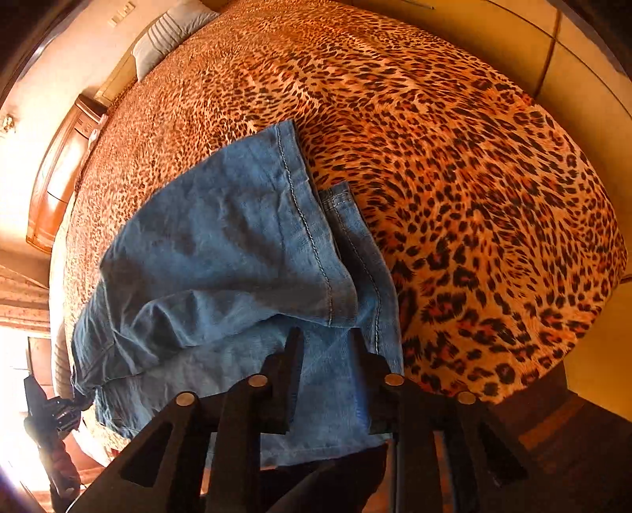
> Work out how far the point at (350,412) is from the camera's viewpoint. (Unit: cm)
13.4 cm.
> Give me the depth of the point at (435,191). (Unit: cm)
15.0 cm.
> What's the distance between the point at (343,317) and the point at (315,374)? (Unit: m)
0.043 m.
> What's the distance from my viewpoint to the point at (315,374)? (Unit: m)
0.148 m.
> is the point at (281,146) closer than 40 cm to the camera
Yes.
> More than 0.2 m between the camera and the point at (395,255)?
No.
